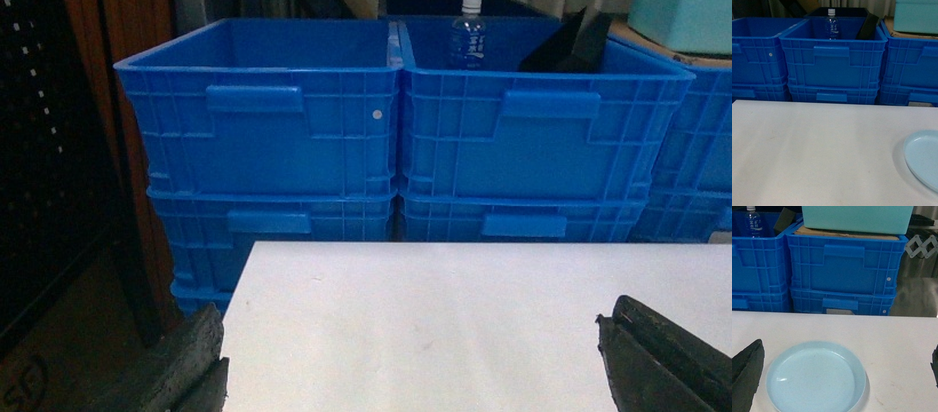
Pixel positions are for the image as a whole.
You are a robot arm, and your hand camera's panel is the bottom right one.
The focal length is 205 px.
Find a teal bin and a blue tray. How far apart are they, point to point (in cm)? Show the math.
Teal bin: pixel (857, 209), depth ≈ 54.7 cm
Blue tray: pixel (816, 385), depth ≈ 37.5 cm
Gap in the image plane ≈ 41.3 cm
Depth gap = 54.7 − 37.5 = 17.2 cm
Straight-line distance = √(gap in the image plane² + depth gap²) = √(41.3² + 17.2²) = 44.7 cm
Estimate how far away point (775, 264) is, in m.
0.533
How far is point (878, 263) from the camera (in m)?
0.541
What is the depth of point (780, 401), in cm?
34.4
